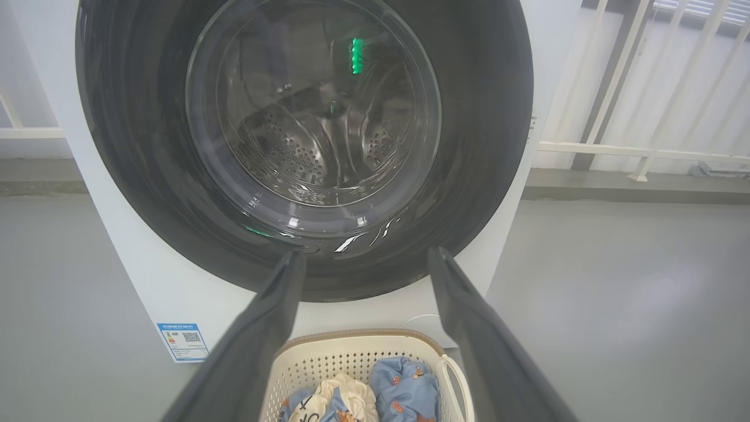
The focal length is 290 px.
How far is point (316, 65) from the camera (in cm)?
33.6
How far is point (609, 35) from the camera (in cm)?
118.2
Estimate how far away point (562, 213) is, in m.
1.256
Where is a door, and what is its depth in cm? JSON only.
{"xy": [486, 146], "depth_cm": 33.9}
